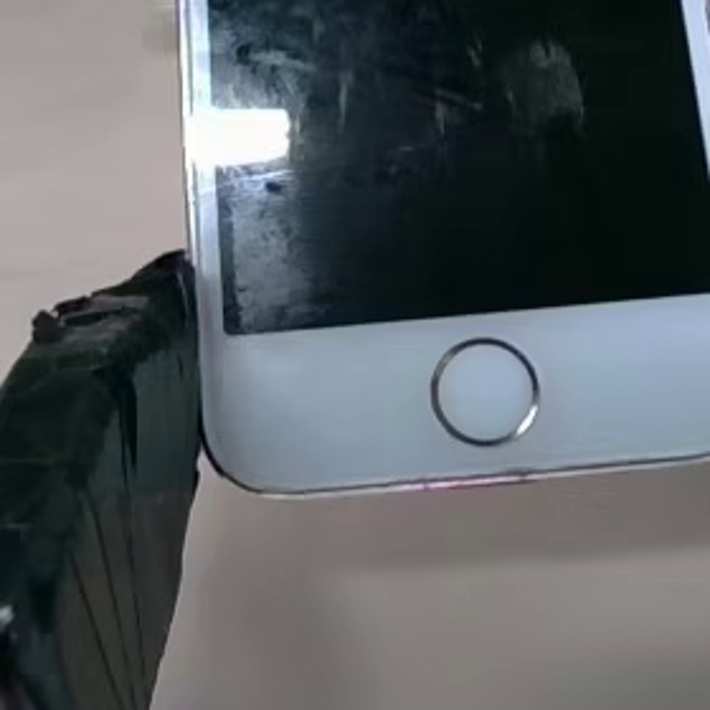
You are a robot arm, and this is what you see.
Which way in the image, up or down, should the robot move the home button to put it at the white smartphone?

up

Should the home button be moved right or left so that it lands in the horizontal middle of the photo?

left

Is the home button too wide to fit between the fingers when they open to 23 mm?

Nope

